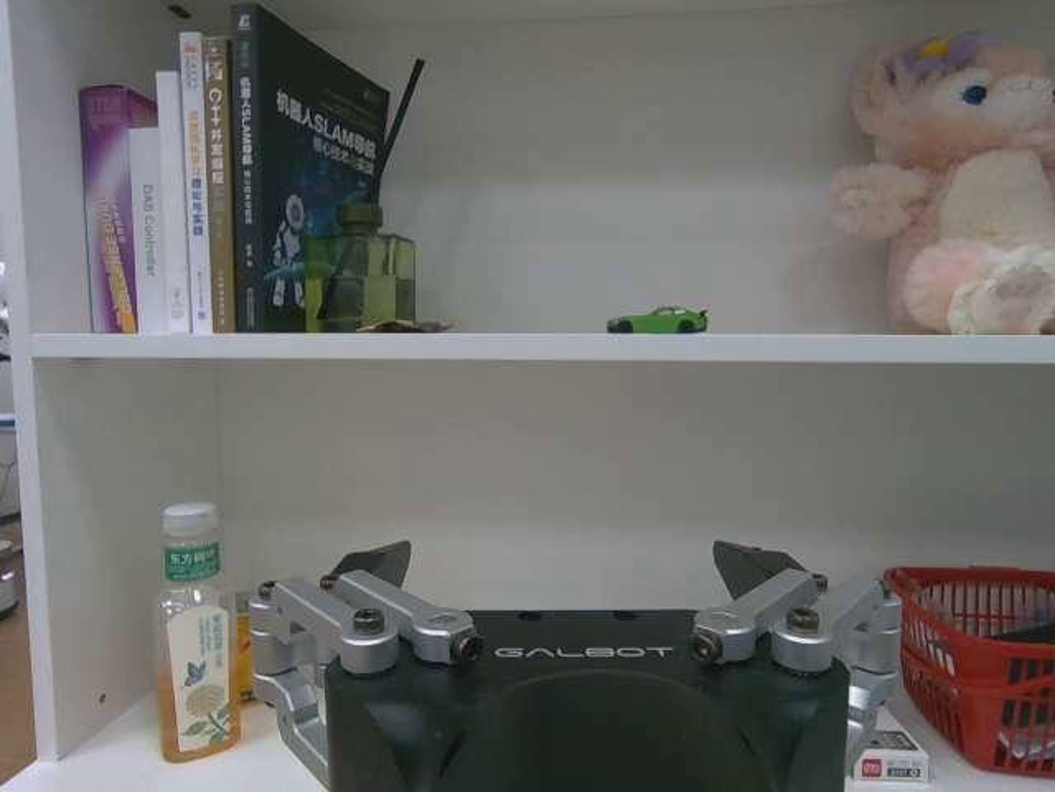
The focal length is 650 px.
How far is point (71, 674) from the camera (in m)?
0.536
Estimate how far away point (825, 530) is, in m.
0.673
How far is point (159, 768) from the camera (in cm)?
52.1
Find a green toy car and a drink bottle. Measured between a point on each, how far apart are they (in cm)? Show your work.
Green toy car: pixel (656, 320), depth ~ 52.7 cm
Drink bottle: pixel (195, 634), depth ~ 51.7 cm
Offset across the image ~ 44.9 cm
Depth offset = 52.7 - 51.7 = 1.0 cm
Distance = sqrt(offset across the image**2 + depth offset**2) = sqrt(44.9**2 + 1.0**2) = 44.9 cm
